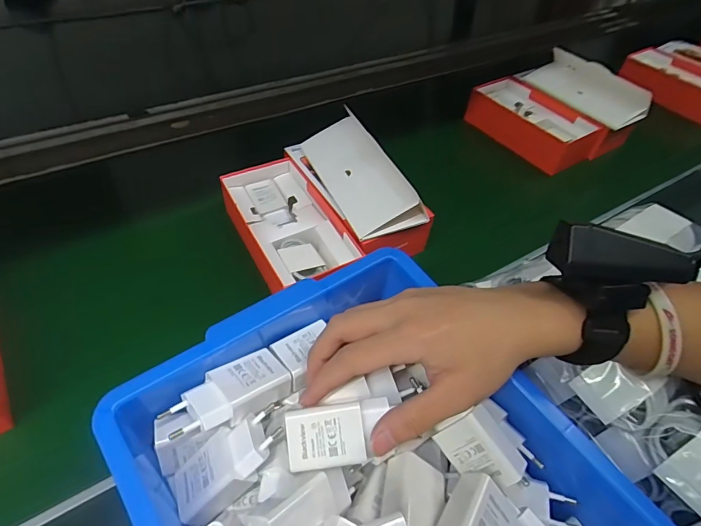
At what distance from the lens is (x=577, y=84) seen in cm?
64.8

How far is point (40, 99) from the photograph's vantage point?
42.87 inches

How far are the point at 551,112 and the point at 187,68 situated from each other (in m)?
0.83

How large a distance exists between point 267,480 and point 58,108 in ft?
4.10

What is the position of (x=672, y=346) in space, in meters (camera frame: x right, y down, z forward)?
(0.194, 0.050, 0.259)

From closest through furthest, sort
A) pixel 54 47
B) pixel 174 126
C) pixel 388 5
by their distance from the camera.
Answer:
pixel 174 126, pixel 54 47, pixel 388 5

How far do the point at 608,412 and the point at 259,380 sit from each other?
244 millimetres

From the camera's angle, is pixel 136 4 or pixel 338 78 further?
pixel 136 4

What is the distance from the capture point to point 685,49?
32.36 inches

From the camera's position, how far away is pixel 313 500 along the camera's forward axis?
9.86 inches

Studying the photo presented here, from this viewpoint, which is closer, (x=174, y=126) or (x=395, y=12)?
(x=174, y=126)

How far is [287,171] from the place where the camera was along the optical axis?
51.6 centimetres

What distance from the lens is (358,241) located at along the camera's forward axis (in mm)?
424

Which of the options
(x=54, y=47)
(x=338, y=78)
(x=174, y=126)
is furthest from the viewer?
(x=54, y=47)

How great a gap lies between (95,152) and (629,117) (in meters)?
0.74

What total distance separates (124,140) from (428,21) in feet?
3.81

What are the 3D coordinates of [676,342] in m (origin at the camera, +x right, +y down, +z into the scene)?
(0.197, 0.048, 0.258)

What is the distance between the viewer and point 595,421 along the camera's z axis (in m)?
0.31

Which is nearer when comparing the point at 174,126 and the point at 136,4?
the point at 174,126

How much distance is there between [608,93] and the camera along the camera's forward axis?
0.61m

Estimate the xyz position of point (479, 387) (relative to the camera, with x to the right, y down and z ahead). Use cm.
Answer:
(7.7, 7.4, 25.3)

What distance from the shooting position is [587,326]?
0.26m

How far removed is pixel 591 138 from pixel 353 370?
54.1cm
